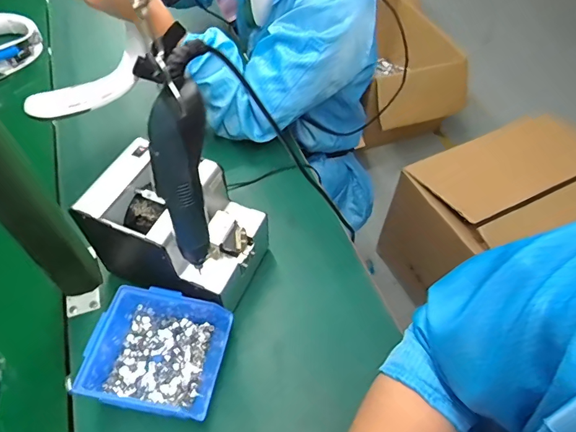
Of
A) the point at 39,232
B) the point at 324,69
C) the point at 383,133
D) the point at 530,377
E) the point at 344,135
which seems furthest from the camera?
the point at 383,133

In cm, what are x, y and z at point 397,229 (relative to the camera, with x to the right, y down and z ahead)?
(36.4, 4.6, 139.3)

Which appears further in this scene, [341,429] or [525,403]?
[341,429]

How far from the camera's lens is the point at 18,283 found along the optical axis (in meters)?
0.600

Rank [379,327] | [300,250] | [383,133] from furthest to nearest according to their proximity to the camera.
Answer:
[383,133], [300,250], [379,327]

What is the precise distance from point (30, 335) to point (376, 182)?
163.2cm

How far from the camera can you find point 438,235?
1208 millimetres

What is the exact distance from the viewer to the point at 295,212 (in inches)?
25.57

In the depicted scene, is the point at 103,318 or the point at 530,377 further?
the point at 103,318

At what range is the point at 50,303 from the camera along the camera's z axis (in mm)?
599

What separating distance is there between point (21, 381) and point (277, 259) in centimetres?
35.5

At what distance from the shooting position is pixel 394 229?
1.405 metres

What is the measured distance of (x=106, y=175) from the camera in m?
0.482

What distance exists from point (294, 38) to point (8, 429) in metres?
0.625

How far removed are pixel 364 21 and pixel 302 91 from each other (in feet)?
0.456

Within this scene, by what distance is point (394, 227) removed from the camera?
1404 mm

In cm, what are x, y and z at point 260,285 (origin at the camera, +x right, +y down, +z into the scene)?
(-3.8, 9.5, 57.0)

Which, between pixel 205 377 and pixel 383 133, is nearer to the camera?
pixel 205 377

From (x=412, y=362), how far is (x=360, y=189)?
69.2 cm

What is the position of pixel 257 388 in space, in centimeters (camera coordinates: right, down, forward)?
(-3.5, 20.0, 48.5)

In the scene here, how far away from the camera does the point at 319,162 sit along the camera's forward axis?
945mm

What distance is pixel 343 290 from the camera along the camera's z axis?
0.580 meters

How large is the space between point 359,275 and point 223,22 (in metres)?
0.740
